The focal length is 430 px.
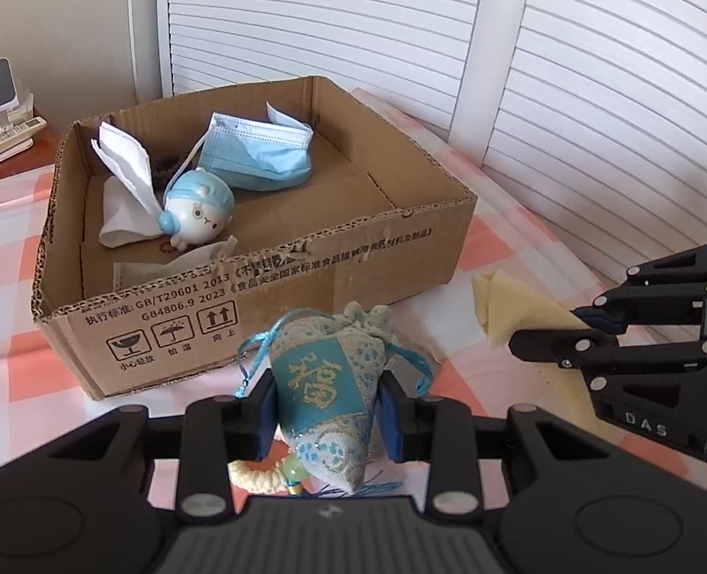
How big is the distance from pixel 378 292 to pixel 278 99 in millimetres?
250

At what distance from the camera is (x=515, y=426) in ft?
0.283

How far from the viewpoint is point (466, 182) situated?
16.60 inches

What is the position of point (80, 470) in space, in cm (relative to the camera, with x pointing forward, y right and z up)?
(6.0, -4.8, -3.3)

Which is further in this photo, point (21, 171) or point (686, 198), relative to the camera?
point (21, 171)

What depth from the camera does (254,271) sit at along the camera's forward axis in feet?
0.670

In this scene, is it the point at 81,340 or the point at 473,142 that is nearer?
the point at 81,340

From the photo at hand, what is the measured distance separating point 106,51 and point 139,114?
2.191 ft

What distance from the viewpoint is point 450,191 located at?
27.3 cm

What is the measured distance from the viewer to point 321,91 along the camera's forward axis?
1.323 feet

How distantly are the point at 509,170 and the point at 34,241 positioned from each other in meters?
0.506

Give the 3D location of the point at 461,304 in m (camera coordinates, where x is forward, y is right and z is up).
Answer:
(0.302, 0.078, -0.013)

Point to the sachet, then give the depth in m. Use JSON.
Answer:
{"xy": [323, 392], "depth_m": 0.125}

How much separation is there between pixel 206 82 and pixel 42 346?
2.475 feet

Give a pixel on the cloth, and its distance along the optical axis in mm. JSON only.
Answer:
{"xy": [513, 309], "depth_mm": 207}

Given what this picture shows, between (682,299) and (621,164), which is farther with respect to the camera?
(621,164)

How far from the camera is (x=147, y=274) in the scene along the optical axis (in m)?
0.251

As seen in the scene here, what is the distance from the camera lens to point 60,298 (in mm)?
194

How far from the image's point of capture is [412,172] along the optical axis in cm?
31.0
